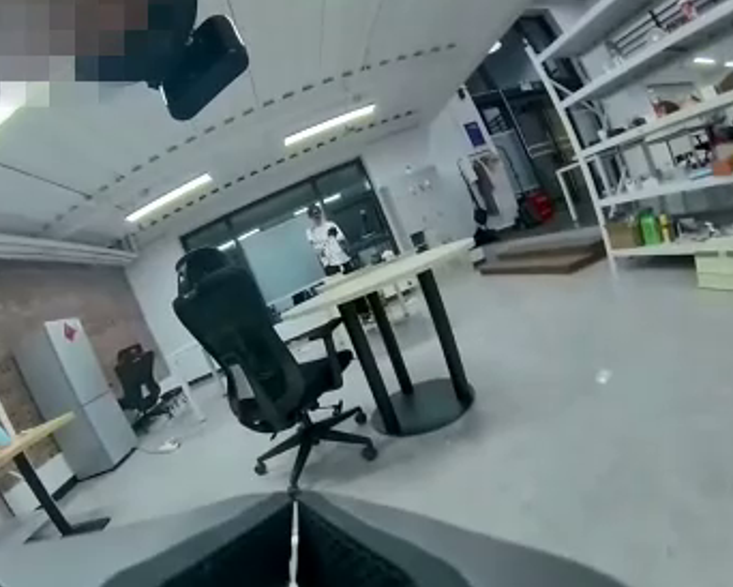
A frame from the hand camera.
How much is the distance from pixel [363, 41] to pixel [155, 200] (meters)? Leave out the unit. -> 3.020
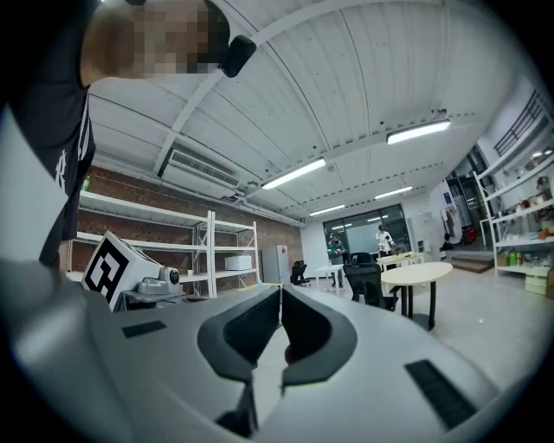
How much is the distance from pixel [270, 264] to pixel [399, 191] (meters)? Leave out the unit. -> 4.375
